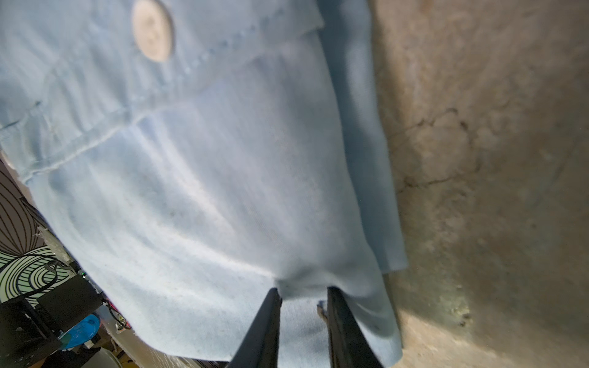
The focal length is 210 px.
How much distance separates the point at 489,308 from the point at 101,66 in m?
0.152

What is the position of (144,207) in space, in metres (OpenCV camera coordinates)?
(-0.066, 0.010, 0.086)

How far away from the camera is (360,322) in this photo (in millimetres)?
91

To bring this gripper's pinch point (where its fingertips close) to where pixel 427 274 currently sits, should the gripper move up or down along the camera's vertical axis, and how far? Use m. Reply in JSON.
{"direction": "up", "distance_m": 0.018}

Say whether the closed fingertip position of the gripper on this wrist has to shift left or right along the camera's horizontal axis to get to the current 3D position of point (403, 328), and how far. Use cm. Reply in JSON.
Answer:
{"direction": "right", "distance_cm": 4.7}

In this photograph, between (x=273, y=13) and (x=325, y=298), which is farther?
(x=325, y=298)

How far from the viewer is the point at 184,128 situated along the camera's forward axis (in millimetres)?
63

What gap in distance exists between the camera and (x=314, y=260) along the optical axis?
0.087 m

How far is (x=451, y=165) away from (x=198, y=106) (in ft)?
0.245

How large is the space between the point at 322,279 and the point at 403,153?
60 mm

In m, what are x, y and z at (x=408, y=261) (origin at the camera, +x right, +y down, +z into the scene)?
(0.040, 0.029, 0.079)

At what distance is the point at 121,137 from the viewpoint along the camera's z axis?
7.4cm

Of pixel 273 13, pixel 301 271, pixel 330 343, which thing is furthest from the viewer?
pixel 301 271

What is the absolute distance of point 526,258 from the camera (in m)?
0.061

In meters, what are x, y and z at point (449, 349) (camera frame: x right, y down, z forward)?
(0.061, 0.066, 0.086)

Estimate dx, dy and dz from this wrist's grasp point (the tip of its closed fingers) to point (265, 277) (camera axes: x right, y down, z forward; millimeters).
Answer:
(-17, -6, 8)

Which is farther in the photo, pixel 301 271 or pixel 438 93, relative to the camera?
pixel 301 271

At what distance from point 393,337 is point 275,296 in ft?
0.179

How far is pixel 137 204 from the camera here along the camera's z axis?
0.087 meters

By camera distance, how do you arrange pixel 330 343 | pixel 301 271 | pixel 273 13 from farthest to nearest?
pixel 301 271 → pixel 330 343 → pixel 273 13

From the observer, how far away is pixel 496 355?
0.254 ft

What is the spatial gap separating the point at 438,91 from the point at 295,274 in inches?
3.32

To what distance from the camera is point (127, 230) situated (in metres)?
0.099

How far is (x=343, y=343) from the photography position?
0.065 metres

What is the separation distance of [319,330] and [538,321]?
8.5 centimetres

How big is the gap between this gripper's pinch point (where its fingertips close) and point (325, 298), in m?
0.012
